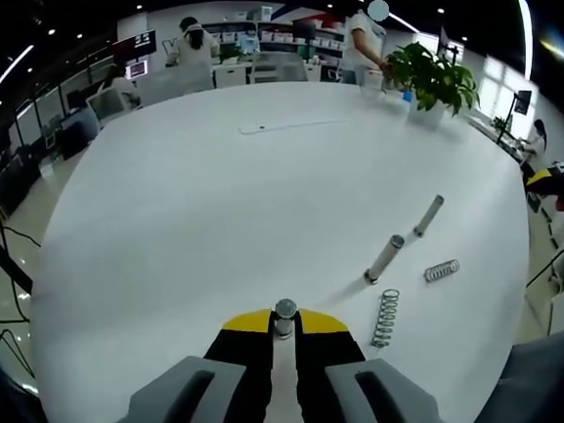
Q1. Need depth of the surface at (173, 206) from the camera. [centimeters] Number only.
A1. 23.9

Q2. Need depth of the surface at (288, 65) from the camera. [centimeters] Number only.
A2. 214.1

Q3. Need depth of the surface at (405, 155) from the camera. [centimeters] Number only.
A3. 37.6

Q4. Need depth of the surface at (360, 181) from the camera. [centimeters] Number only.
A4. 29.1

